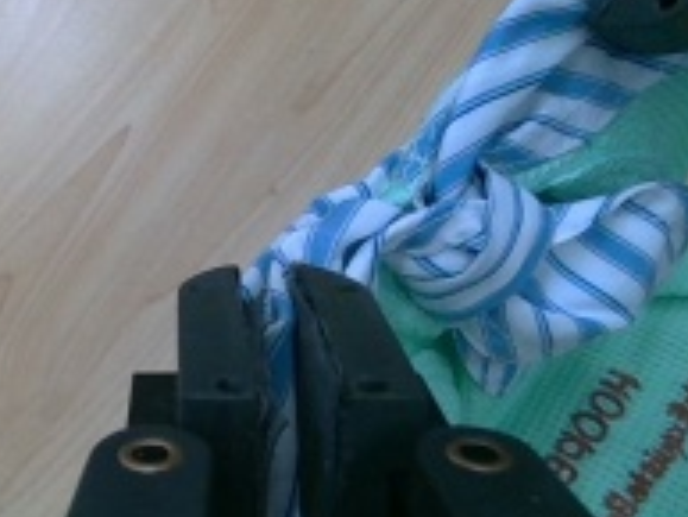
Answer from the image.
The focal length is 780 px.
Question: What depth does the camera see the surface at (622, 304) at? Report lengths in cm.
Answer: 12.5 cm from the camera.

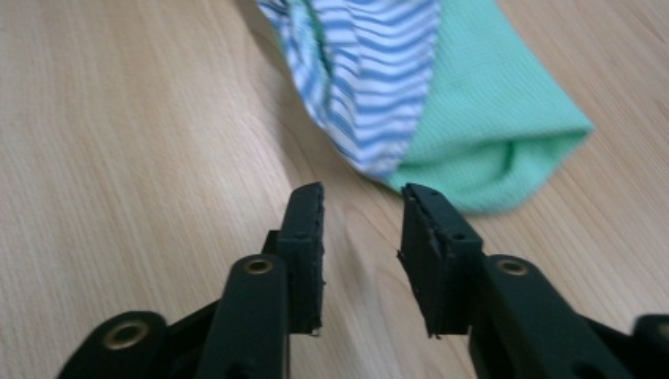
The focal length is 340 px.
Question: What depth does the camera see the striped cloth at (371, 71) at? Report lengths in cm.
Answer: 14.7 cm from the camera.

